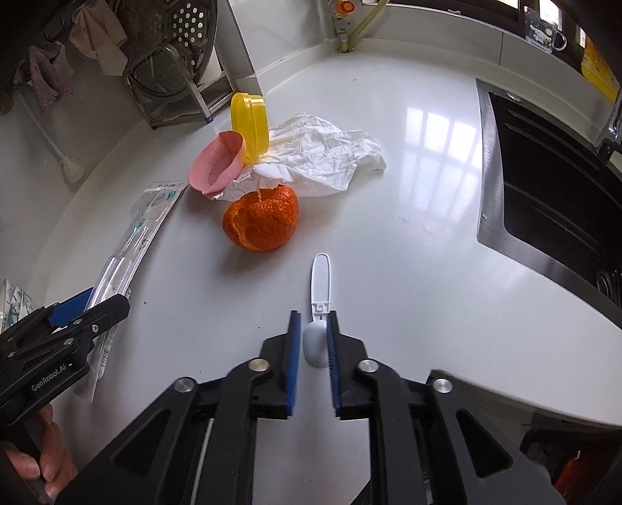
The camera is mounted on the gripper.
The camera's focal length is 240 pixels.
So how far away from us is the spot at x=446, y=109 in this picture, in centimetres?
22.8 centimeters

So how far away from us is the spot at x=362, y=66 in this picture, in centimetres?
33.1 centimeters

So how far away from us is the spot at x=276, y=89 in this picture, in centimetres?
32.2 centimeters

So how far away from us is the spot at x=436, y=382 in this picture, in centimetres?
6.4 centimeters

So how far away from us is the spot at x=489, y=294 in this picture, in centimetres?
12.5 centimeters

